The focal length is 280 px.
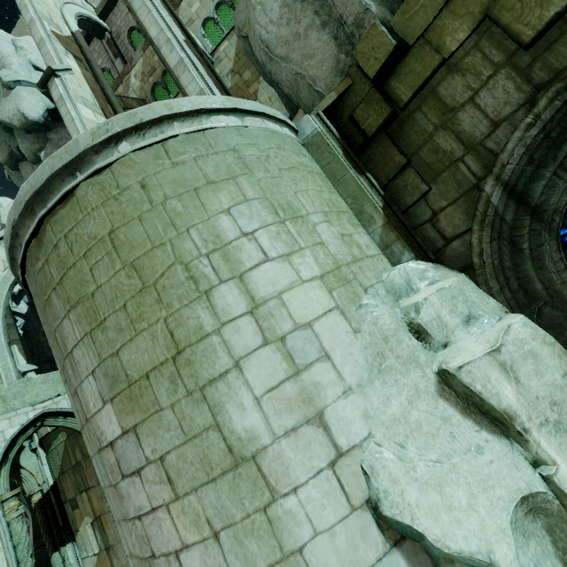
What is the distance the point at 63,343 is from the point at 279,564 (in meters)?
3.20

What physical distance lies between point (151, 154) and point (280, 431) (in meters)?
3.28

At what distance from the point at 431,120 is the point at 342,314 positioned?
3.50m

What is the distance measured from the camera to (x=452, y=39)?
3.90 m

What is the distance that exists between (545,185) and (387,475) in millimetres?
4304

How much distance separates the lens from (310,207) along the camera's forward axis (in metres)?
3.60

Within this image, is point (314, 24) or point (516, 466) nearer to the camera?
point (516, 466)

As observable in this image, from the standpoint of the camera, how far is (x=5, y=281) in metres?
8.84

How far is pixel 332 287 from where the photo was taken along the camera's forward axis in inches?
122

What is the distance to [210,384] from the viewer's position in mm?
2641

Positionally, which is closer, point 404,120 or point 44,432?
point 404,120

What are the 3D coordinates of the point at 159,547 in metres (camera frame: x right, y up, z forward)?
(-1.18, -2.50, 2.69)

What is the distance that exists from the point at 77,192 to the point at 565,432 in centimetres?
532

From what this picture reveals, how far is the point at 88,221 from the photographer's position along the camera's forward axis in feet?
10.5

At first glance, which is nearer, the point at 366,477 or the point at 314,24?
the point at 366,477

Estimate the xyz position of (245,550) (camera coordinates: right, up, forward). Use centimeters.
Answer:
(-31, -222, 235)

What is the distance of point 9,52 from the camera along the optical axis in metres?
17.3

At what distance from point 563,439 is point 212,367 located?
9.93 feet

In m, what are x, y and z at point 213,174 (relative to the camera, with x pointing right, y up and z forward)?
(-0.82, 1.27, 3.30)

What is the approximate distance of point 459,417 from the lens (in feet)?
8.36

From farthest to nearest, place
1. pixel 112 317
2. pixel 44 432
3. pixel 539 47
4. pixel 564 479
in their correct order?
pixel 44 432 → pixel 539 47 → pixel 112 317 → pixel 564 479

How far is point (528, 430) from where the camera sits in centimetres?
234

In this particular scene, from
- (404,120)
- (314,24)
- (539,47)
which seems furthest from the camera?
(314,24)
